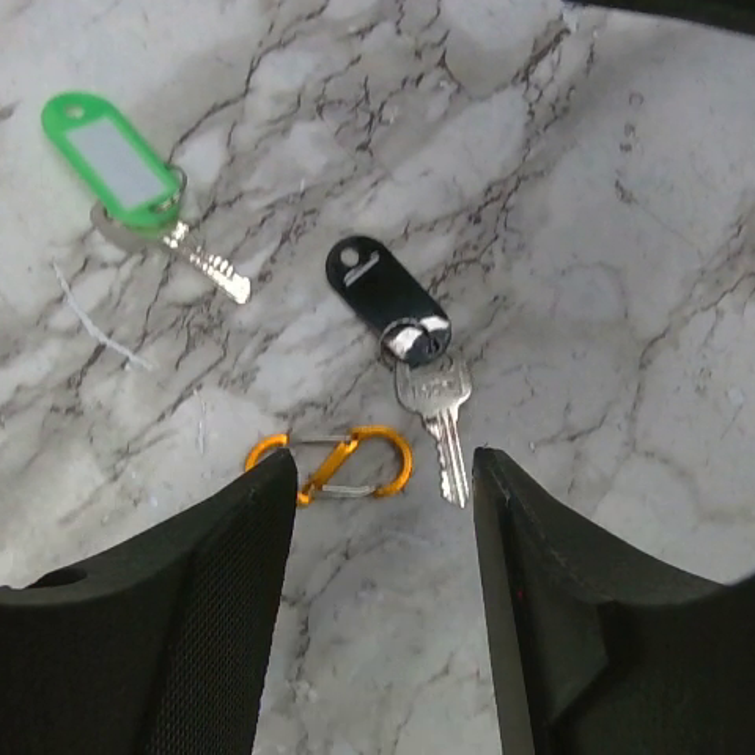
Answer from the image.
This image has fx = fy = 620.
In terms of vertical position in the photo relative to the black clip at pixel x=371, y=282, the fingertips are further down.
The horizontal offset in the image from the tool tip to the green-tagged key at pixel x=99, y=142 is 9 cm left.
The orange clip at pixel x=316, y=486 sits 19 cm from the camera.
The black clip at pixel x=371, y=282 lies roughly 7 cm from the fingertips.
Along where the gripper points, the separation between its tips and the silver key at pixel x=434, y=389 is 5 cm.
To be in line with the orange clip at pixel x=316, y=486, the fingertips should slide 2 cm left.
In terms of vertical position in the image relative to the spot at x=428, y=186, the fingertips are further down.
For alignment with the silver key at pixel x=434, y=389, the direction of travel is right.
